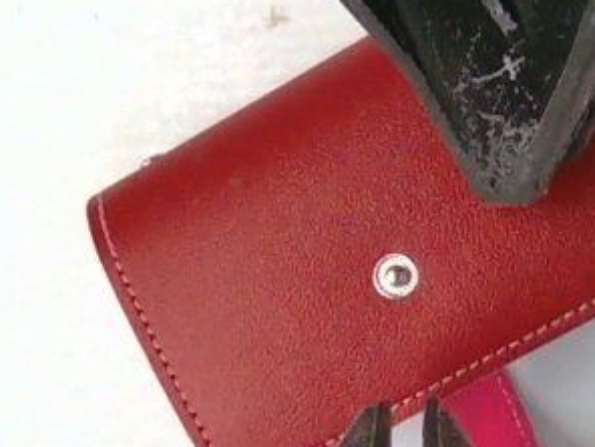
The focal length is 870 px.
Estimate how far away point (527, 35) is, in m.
0.123
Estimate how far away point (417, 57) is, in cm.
13.8
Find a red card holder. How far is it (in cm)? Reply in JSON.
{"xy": [332, 286], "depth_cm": 17.3}
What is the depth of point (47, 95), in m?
0.200
